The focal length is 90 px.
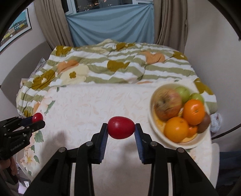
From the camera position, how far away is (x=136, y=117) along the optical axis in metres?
0.24

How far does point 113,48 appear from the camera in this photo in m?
0.91

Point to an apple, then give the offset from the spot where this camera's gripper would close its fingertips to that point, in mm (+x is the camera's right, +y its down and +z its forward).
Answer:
(168, 103), offset (99, -35, 49)

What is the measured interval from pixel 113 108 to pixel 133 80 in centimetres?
34.0

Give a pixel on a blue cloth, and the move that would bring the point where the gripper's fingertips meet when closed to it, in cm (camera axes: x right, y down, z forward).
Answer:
(111,28), offset (-13.9, -114.3, 91.4)

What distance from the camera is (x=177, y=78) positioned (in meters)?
0.52

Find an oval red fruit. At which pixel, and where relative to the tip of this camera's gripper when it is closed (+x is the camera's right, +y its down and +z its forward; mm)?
(121, 127), offset (-1, -7, -23)

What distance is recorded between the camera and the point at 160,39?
0.97m

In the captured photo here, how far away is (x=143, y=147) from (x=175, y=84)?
0.834 ft

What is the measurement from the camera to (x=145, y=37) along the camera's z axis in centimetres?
111.8

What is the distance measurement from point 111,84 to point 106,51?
29.42 inches

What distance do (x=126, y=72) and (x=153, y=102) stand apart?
37.3 centimetres

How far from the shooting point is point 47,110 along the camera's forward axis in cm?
28.4

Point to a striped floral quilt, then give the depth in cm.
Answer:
(117,66), 64.5 cm

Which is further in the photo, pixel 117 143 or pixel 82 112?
pixel 82 112

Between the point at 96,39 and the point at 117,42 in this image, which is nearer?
the point at 117,42

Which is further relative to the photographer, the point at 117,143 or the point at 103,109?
the point at 103,109

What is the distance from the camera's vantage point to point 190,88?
233mm

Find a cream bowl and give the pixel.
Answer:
[159,135]

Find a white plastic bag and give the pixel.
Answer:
(216, 122)

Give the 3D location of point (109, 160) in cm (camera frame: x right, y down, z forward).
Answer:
(-2.6, 13.1, 18.0)

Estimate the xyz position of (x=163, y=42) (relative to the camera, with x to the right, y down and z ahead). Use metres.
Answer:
(0.605, -0.850, 0.995)

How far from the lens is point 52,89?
35.4 centimetres
